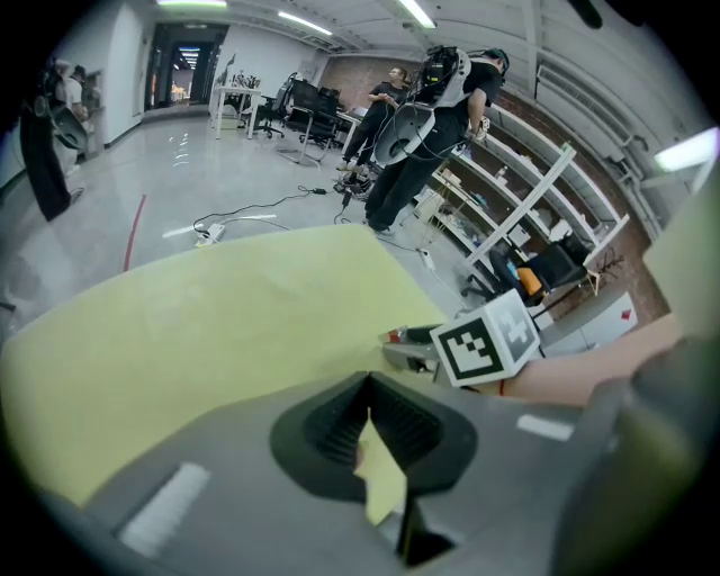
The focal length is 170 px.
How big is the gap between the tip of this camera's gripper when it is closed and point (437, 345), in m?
0.08

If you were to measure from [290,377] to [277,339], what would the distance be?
0.05 metres

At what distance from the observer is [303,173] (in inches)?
60.91

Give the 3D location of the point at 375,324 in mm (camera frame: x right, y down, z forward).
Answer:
(17, 64, 292)

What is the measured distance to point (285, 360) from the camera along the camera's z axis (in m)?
0.20

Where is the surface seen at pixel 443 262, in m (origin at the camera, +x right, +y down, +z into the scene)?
(0.804, -0.263, 1.650)

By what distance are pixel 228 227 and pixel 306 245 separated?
812 millimetres

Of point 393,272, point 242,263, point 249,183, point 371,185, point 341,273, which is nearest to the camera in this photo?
point 242,263

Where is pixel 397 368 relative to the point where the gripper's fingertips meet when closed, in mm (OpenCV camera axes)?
(44, 77, 147)

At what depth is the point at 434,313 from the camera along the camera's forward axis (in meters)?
0.39

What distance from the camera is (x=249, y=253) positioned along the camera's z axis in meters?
0.26

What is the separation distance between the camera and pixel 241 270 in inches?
9.24

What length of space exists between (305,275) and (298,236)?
0.10m

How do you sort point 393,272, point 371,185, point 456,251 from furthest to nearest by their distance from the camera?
point 456,251 → point 371,185 → point 393,272

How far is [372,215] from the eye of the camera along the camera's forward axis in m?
1.29

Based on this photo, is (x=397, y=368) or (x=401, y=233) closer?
(x=397, y=368)

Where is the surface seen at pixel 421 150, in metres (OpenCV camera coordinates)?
(0.357, -0.890, 0.886)

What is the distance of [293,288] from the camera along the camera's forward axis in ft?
0.86

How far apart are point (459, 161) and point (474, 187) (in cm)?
46.8

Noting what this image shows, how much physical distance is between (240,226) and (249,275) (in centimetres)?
84.3

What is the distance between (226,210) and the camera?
2.696 ft

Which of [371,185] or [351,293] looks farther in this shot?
[371,185]

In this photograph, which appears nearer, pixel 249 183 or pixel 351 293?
pixel 351 293

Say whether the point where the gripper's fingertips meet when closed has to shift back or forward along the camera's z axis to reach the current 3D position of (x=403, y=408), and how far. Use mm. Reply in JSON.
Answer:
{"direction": "back", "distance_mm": 35}

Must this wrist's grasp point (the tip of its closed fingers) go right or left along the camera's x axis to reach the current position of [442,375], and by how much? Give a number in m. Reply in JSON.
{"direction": "right", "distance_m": 0.077}

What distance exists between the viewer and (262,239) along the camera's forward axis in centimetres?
28.9

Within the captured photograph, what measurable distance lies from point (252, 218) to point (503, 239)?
2.74 m
